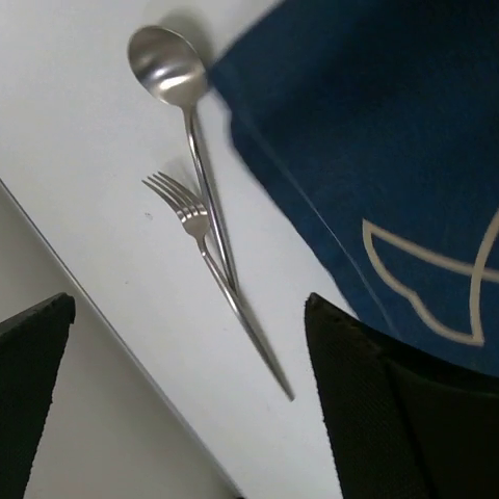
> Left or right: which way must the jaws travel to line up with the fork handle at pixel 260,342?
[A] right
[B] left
A
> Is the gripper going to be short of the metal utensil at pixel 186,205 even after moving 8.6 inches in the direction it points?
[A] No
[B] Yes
A
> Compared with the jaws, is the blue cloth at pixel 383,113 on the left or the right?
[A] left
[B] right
B
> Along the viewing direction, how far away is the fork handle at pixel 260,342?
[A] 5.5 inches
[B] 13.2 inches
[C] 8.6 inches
B
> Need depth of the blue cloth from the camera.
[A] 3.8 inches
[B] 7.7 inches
B
